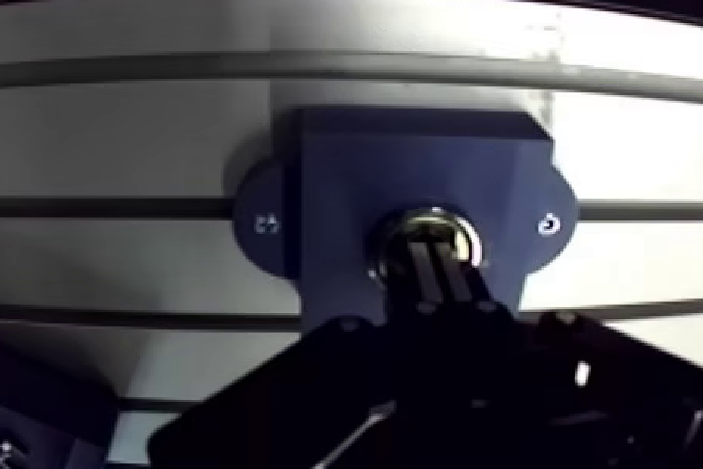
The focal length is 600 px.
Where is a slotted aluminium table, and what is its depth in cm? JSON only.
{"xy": [56, 130], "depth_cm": 18.5}
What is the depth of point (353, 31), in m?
0.174
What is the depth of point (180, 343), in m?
0.231
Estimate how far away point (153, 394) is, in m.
0.245
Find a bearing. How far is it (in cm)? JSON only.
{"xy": [393, 232], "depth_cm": 17.3}
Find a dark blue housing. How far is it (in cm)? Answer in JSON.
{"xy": [351, 159], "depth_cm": 16.8}
